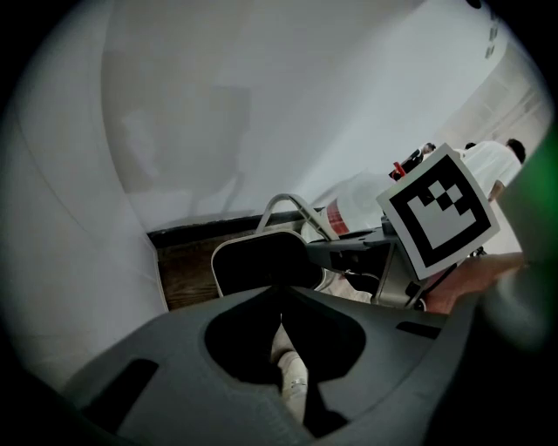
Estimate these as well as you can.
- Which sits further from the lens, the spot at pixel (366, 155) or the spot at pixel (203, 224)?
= spot at pixel (366, 155)
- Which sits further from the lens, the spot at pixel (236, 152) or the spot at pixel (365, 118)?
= spot at pixel (365, 118)
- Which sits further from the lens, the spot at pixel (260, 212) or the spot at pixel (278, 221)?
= spot at pixel (278, 221)
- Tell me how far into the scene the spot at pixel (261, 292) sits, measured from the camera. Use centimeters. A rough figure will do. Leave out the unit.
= 9
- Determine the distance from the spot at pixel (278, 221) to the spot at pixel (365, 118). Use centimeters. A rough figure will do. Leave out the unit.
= 48
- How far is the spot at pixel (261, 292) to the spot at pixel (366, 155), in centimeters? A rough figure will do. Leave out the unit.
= 55
